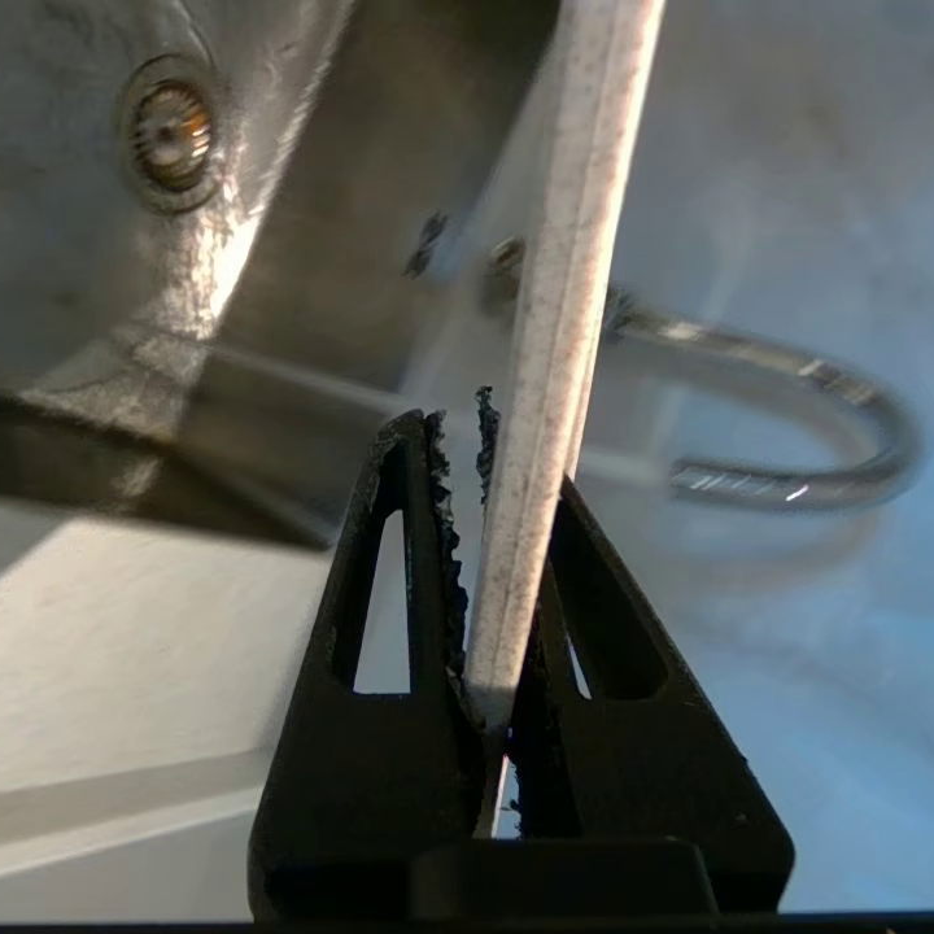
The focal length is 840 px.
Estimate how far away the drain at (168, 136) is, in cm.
60.0
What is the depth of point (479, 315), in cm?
66.9
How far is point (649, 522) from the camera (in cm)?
63.2
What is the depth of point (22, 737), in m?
0.446
